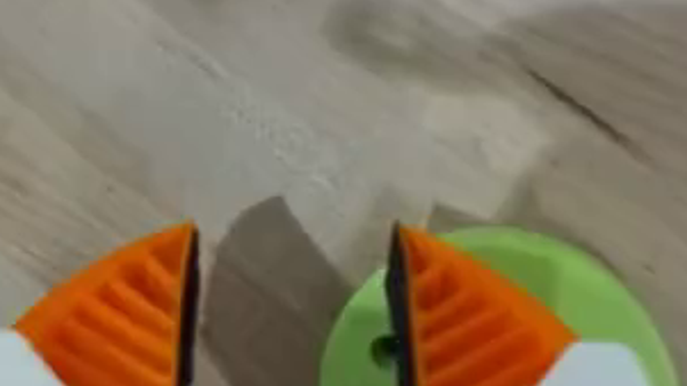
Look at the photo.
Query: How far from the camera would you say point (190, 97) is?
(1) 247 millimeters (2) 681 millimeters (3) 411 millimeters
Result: 1
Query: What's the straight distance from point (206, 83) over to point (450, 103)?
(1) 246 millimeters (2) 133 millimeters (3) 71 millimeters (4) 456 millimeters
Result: 3
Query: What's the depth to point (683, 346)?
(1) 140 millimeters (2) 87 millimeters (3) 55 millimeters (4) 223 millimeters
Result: 4
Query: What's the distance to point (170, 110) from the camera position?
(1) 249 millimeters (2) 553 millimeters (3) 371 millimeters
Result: 1
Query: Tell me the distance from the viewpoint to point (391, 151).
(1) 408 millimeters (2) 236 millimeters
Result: 2
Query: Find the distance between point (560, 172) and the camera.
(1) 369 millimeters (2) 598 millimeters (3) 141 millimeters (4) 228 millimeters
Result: 4
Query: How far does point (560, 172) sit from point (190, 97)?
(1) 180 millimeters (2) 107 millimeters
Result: 2
